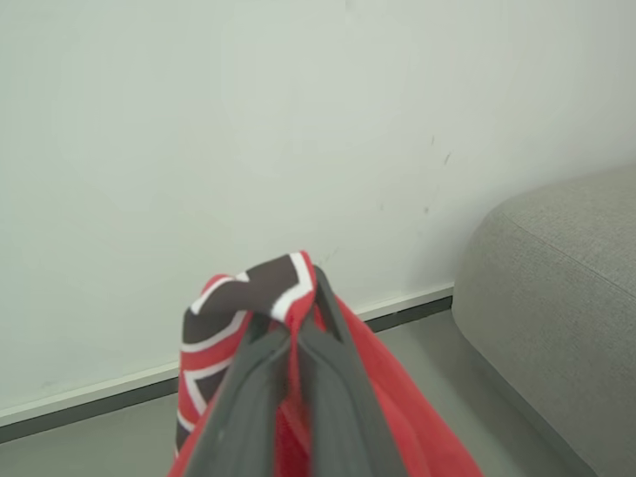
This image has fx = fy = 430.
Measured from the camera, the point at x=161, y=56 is 51 cm away.
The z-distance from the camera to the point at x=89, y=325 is 62 cm.
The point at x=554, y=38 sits 71 cm from the camera.
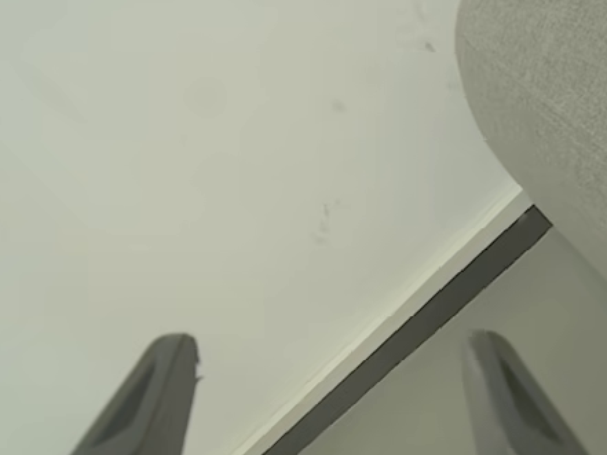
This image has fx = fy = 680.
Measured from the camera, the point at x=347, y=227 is 70 cm away.
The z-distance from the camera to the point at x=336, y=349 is 78 cm.
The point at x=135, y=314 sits 73 cm from the camera.
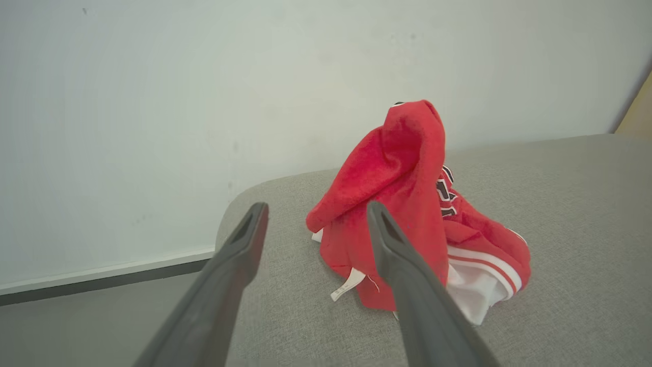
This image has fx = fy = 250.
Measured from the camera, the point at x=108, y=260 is 59 cm away.
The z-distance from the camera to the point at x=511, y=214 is 30 cm.
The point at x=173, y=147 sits 49 cm from the camera.
